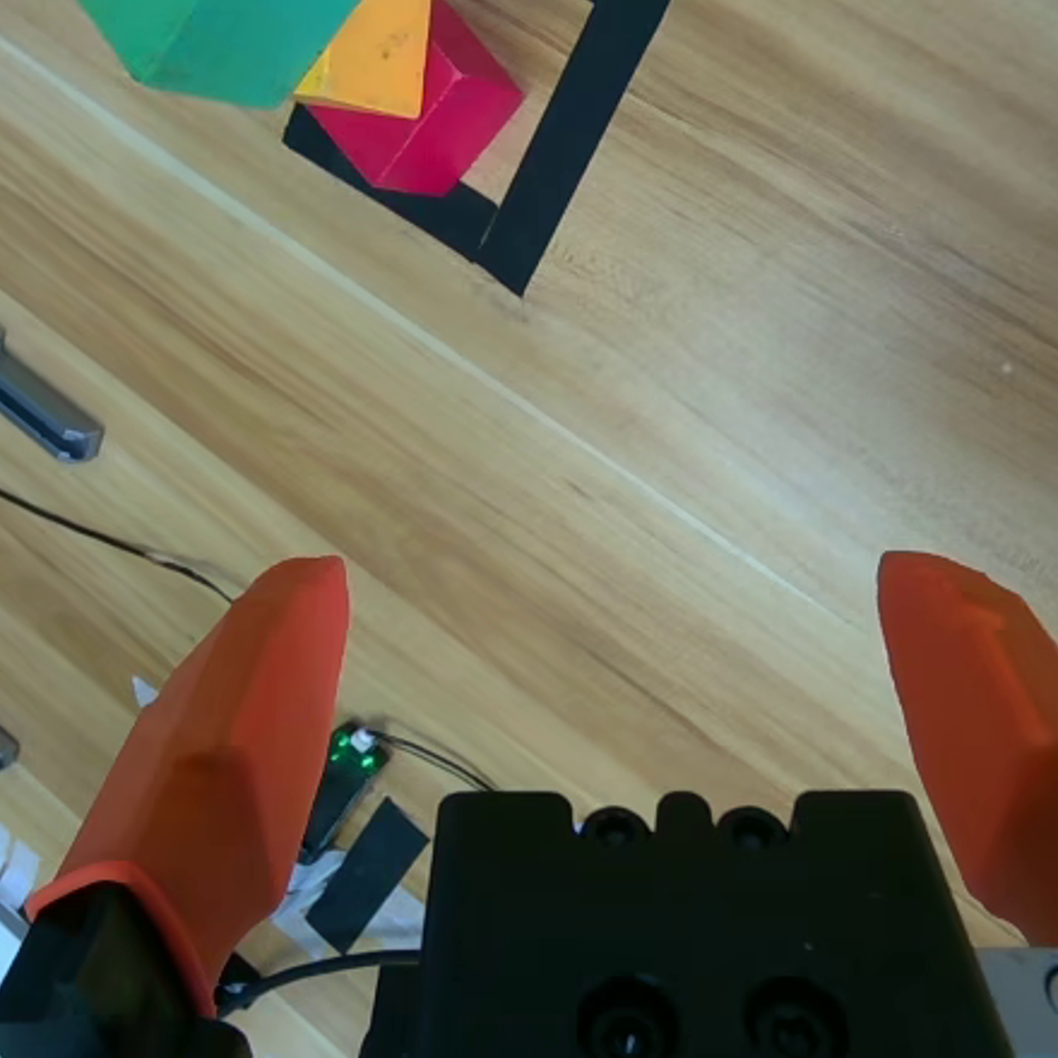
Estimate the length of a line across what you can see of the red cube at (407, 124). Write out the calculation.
Physical span ≈ 5.1 cm
Endpoints: (358, 167), (489, 54)
Span in pixels = √((489 - 358)² + (167 - 54)²) = 173 px
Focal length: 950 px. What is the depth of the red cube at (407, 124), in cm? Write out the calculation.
Distance from the camera = focal length · physical span / span in pixels = 950 · 5.1 / 173 = 28.0 cm
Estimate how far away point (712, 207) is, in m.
0.266
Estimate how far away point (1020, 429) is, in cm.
25.0
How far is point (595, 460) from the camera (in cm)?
30.1
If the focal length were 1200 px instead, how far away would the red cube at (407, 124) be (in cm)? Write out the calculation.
Distance from the camera = focal length · physical span / span in pixels = 1200 · 5.1 / 173 = 35.4 cm
